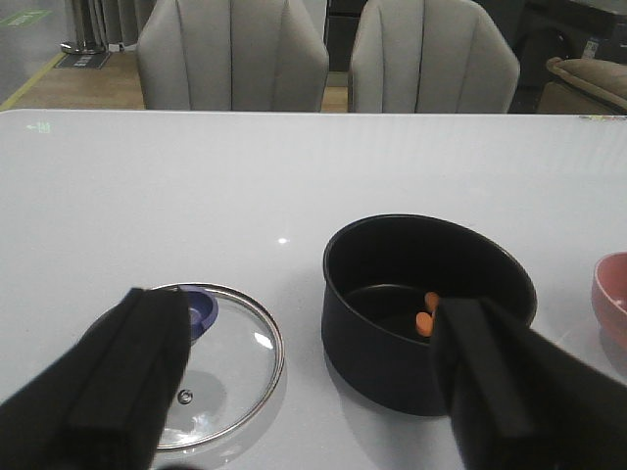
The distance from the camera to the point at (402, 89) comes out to 1373 mm.
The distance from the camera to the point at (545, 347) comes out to 84 mm.
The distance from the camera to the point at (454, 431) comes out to 96 mm.
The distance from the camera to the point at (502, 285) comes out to 414 mm.
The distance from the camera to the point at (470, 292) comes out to 452 mm.
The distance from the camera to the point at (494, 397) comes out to 82 mm.
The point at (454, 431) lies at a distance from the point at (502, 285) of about 345 mm.
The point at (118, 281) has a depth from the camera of 485 mm.
